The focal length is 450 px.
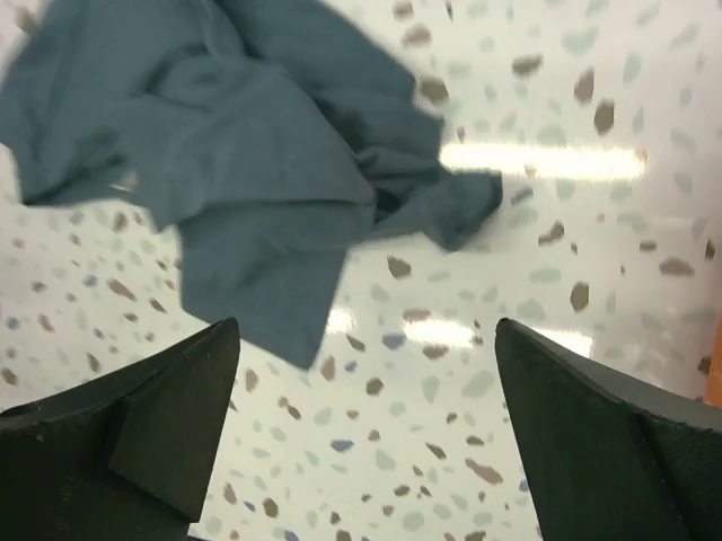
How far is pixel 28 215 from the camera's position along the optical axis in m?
0.404

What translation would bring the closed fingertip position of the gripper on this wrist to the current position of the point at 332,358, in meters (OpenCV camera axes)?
(-0.029, 0.047, 0.206)

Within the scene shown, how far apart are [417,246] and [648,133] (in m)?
0.165

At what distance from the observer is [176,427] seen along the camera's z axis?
0.333 feet

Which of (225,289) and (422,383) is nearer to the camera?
(422,383)

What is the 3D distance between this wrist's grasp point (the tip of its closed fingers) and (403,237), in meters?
0.185

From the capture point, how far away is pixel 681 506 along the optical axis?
0.063 m

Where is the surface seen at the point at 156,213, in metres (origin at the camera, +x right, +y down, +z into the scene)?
(-0.167, -0.050, 0.344)

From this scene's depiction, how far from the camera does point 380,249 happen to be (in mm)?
333

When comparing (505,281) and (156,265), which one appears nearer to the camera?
(505,281)

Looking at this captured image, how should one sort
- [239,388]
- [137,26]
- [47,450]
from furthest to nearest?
[239,388] > [137,26] > [47,450]

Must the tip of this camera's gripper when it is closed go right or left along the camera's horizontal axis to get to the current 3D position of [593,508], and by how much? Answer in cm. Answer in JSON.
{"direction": "right", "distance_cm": 4.4}

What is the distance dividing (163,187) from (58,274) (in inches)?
6.66

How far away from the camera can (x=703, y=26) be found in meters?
0.265

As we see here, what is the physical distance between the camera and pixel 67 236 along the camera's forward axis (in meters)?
0.398

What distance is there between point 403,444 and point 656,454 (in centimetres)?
30.7

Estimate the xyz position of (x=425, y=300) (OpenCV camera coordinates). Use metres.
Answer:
(0.041, 0.017, 0.331)

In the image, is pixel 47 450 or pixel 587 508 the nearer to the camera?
pixel 47 450

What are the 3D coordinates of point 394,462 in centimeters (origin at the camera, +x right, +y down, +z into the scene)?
(2.0, 15.0, 35.7)

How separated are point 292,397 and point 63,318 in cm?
23.7

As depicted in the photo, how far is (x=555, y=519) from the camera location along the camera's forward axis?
101 millimetres

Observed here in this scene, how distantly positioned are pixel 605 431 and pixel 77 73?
0.422 meters

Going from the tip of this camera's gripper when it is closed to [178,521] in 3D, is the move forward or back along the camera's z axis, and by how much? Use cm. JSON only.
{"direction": "back", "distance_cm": 4.7}

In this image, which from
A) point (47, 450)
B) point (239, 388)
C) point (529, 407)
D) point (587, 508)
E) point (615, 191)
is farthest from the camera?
point (239, 388)

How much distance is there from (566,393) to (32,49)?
460mm

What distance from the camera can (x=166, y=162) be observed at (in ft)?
1.051

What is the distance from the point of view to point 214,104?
30.8cm
